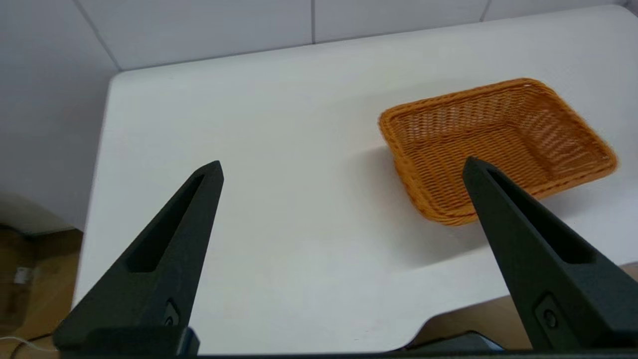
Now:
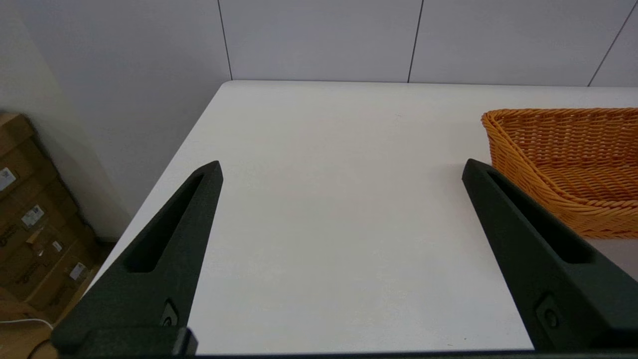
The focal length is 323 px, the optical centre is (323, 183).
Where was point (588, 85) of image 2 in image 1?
[481, 19]
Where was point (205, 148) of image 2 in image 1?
[119, 183]
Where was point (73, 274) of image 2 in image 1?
[17, 279]
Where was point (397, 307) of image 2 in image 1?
[323, 315]
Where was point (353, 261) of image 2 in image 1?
[284, 281]
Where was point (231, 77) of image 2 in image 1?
[118, 67]
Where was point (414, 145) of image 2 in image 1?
[325, 135]
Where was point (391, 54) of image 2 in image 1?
[289, 19]
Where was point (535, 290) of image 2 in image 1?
on the gripper
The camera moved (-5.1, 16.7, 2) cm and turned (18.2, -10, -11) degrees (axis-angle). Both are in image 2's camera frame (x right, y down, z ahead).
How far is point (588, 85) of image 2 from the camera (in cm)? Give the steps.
Match in image 1: (481, 19)
Lens distortion: small
Corrected for the turn = (481, 19) rotated by (-18.2, 10, 11) degrees = (559, 160)
Disparity in y = 160 - 85 = 75 px
Pixels from centre = 160 - 183 = -23 px
Depth = (focal length × move down - pixels from centre × move ahead) / disparity = (323 × 16.7 - (-23) × 2) / 75 = (5394.1 - (-46)) / 75 = 5440.1 / 75 = 72.5 cm
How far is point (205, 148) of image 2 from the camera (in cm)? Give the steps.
Match in image 1: (119, 183)
Lens distortion: small
Corrected for the turn = (119, 183) rotated by (-18.2, 10, 11) degrees = (180, 251)
Disparity in y = 251 - 148 = 103 px
Pixels from centre = 251 - 183 = 68 px
Depth = (focal length × move down - pixels from centre × move ahead) / disparity = (323 × 16.7 - 68 × 2) / 103 = (5394.1 - 136) / 103 = 5258.1 / 103 = 51.0 cm
